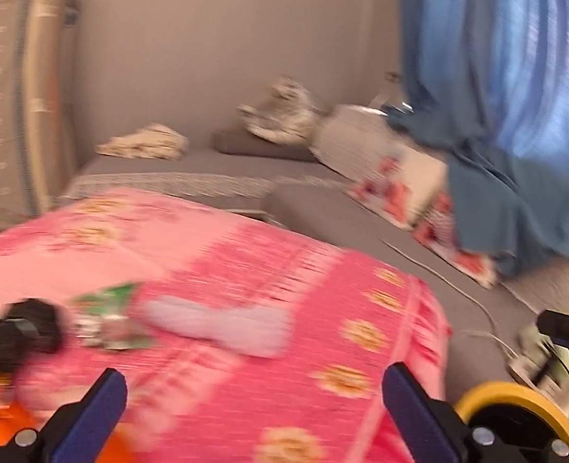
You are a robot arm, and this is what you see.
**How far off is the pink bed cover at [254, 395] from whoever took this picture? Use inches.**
10 inches

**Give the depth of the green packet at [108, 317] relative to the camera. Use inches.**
10 inches

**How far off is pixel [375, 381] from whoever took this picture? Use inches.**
11 inches

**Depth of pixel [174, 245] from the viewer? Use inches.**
19 inches

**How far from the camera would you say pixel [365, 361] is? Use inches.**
12 inches

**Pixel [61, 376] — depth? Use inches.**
9 inches

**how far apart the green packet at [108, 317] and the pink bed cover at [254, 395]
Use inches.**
6 inches

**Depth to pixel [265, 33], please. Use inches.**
83 inches

